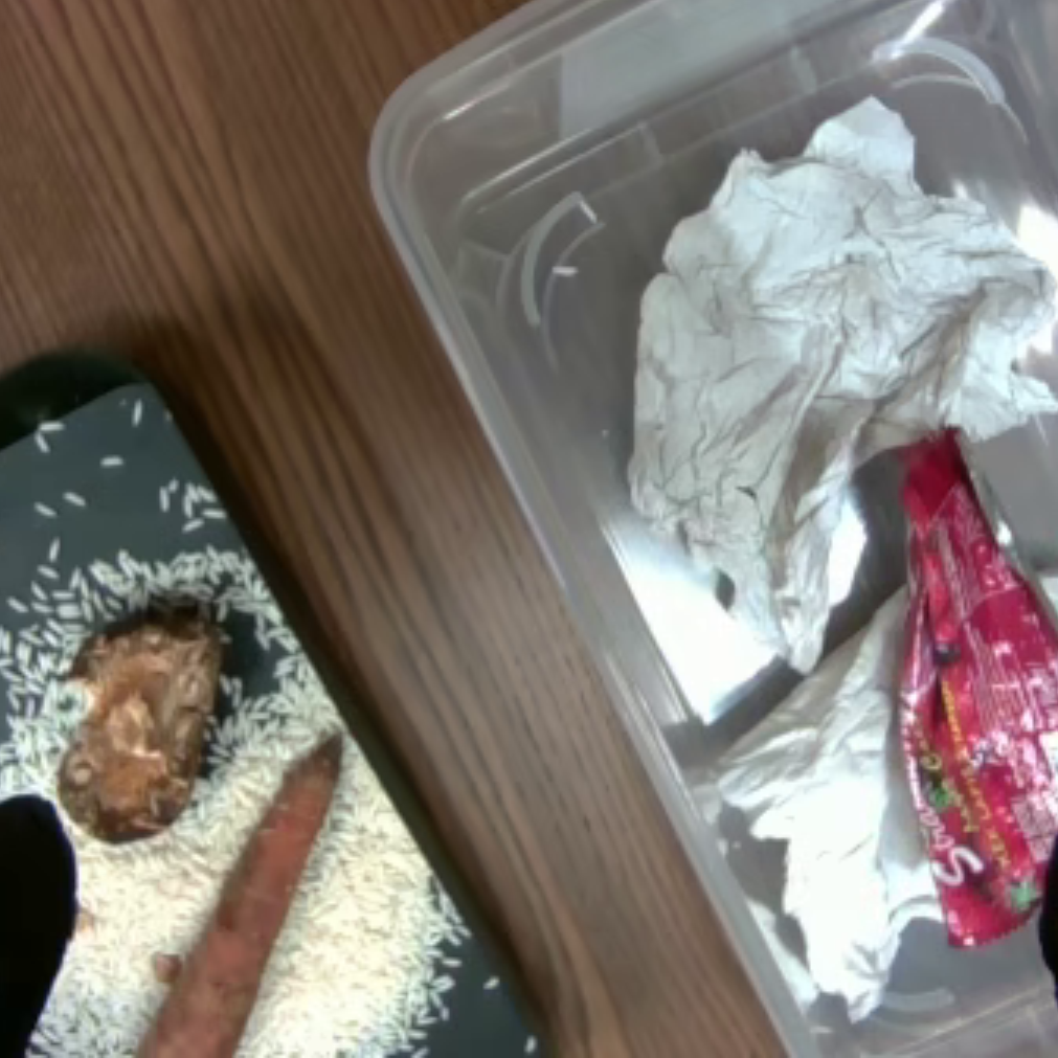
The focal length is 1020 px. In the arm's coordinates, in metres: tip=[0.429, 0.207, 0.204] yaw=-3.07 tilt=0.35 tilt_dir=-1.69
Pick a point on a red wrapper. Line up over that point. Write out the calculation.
Red wrapper: pixel (1015, 745)
Where the gripper would land: (511, 528)
Offset right in the picture: about 0.135 m
Offset up in the picture: about -0.053 m
Picture right, in the arm's axes = (cos(yaw), sin(yaw)) = (cos(-3.07), sin(-3.07)) = (-0.997, -0.072)
Picture up, in the arm's axes = (-sin(yaw), cos(yaw)) = (0.072, -0.997)
Move = offset right * picture right + offset up * picture up = 0.135 * (-0.997, -0.072) + (-0.053) * (0.072, -0.997) = (-0.138, 0.043) m
Goal = tip + move = (0.429, 0.207) + (-0.138, 0.043) = (0.291, 0.250) m
Length of the move = sqrt((-0.138)^2 + 0.043^2) = 0.145 m
Already lined up (within 0.02 m)? 0.145 >= 0.02, so no
